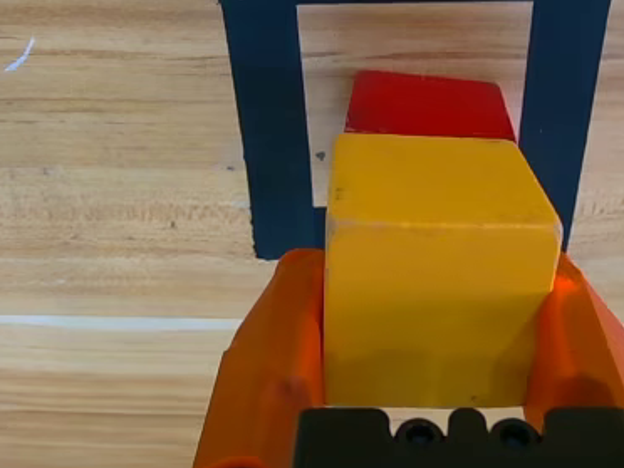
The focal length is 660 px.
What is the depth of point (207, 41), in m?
0.179
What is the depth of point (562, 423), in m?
0.081
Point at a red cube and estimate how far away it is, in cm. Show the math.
Location: (428, 106)
Endpoints: (351, 101), (505, 109)
Size in pixels = √((505 - 351)² + (109 - 101)²) = 154 px
Real size ≈ 4.0 cm
Depth = focal length × real size / size in pixels = 660 × 4.0 / 154 = 17.1 cm
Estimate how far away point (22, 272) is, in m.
0.225
